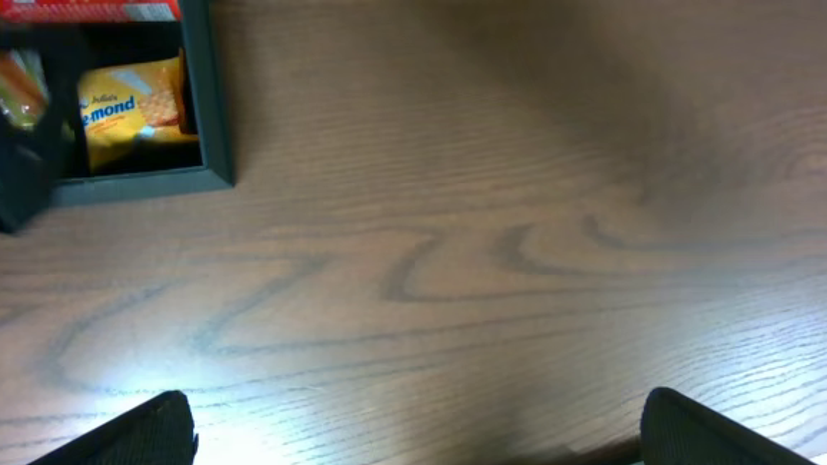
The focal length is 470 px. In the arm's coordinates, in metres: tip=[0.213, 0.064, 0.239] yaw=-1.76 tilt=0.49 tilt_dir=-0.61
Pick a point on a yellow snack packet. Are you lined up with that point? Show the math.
Yellow snack packet: at (126, 93)
Going straight down, the gripper lands at: (338, 308)
Error right in the picture ≈ -0.132 m
Error up in the picture ≈ 0.136 m
Picture right, in the arm's axes = (cos(yaw), sin(yaw)) = (cos(-1.76), sin(-1.76)) = (-0.188, -0.982)
Picture up, in the arm's axes = (-sin(yaw), cos(yaw)) = (0.982, -0.188)
Move = error right × picture right + error up × picture up = -0.132 × (-0.188, -0.982) + 0.136 × (0.982, -0.188) = (0.158, 0.104) m
Target = tip + move = (0.213, 0.064) + (0.158, 0.104) = (0.371, 0.168) m
Distance to move = √(0.158² + 0.104²) = 0.189 m
Lined up (within 0.02 m)? 0.189 ≥ 0.02, so no
